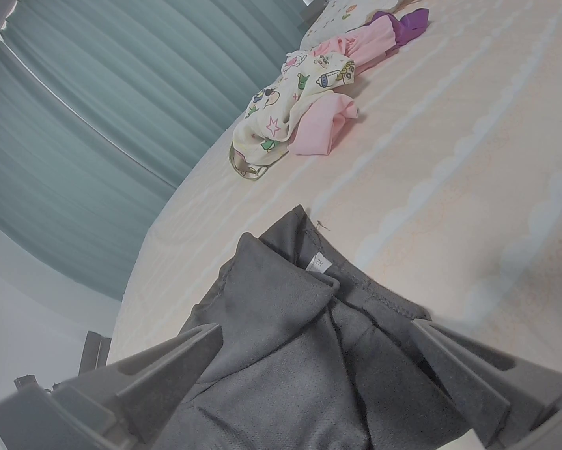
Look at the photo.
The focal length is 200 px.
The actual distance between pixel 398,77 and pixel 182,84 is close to 153 cm.
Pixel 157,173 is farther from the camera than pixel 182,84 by 28 cm.
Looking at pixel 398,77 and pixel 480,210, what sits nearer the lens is pixel 480,210.
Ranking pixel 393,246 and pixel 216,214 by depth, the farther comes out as pixel 216,214.
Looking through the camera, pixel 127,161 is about 138 cm away.
